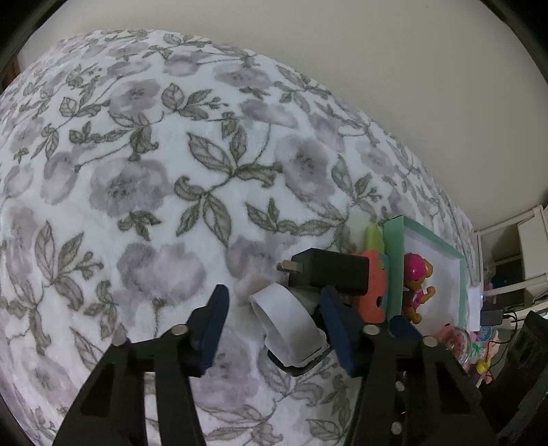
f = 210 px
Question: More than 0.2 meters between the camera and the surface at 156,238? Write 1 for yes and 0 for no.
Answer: 0

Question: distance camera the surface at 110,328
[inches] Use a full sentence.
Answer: The camera is separated from the surface at 110,328 by 4.2 inches.

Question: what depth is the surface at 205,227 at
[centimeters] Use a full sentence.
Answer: The camera is separated from the surface at 205,227 by 15.6 centimeters.

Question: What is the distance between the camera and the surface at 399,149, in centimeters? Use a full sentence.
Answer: The z-distance from the camera to the surface at 399,149 is 30.3 centimeters.

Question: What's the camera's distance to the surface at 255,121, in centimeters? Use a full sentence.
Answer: Looking through the camera, the surface at 255,121 is about 19.3 centimeters away.

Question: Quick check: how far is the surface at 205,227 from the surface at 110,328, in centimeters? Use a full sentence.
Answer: A string stretched from the surface at 205,227 to the surface at 110,328 would measure 11.0 centimeters.

